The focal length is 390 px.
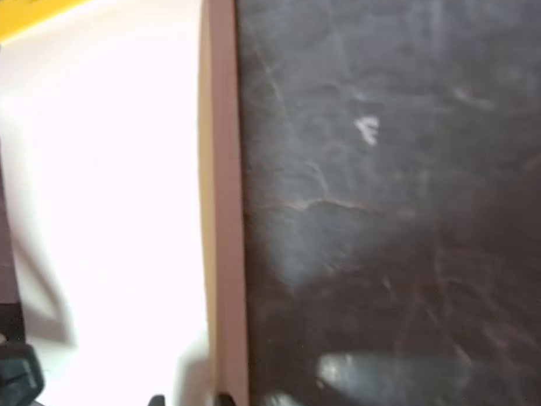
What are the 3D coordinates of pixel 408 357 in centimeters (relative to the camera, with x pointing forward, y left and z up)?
(9.5, -2.8, -3.1)

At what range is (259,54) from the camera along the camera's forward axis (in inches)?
3.96

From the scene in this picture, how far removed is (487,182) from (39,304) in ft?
0.458

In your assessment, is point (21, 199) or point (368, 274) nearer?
point (368, 274)

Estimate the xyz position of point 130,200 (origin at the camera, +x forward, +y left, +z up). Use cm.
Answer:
(10.4, 3.9, 0.1)

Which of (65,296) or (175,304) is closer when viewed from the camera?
(175,304)

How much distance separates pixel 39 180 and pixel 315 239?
0.092m

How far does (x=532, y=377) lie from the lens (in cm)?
8.7

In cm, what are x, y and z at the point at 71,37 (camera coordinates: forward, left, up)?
(10.6, 5.9, 4.6)

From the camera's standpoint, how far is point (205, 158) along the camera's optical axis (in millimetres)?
95

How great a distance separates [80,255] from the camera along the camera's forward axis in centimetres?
11.6

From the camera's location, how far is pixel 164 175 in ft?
0.323

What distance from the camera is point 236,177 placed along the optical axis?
0.103 metres

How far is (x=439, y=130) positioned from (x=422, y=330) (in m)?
0.039

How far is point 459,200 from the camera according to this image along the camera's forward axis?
0.088 m

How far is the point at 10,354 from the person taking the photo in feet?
0.328

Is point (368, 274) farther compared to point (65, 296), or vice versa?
point (65, 296)

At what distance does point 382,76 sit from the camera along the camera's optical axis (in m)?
0.091

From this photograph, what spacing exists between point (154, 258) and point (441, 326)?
67 mm

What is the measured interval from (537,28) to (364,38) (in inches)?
1.13

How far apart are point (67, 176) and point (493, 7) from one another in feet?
0.364
